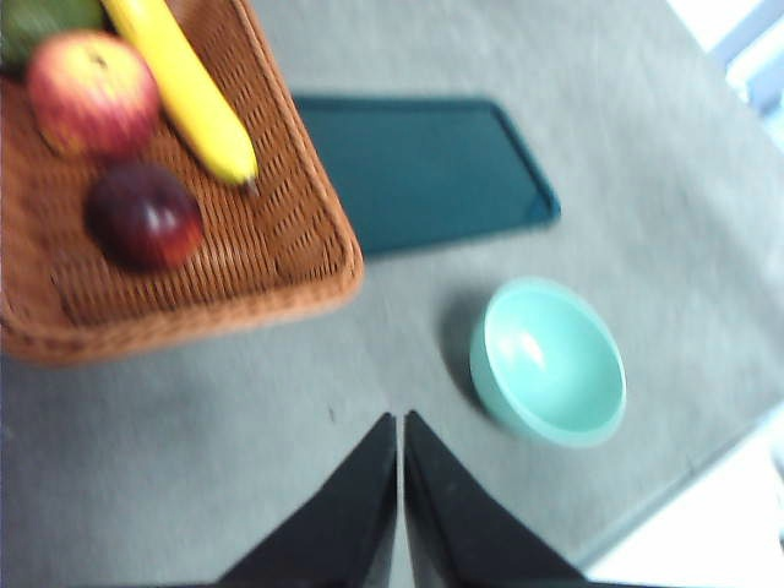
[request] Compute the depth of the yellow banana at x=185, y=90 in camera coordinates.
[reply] 364mm.
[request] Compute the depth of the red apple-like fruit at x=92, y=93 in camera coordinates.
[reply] 306mm.
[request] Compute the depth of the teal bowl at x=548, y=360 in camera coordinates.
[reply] 465mm.
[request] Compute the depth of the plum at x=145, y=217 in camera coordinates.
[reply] 294mm.
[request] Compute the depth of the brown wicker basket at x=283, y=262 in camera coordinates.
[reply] 378mm.
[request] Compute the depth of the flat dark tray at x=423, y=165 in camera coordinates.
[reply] 504mm.
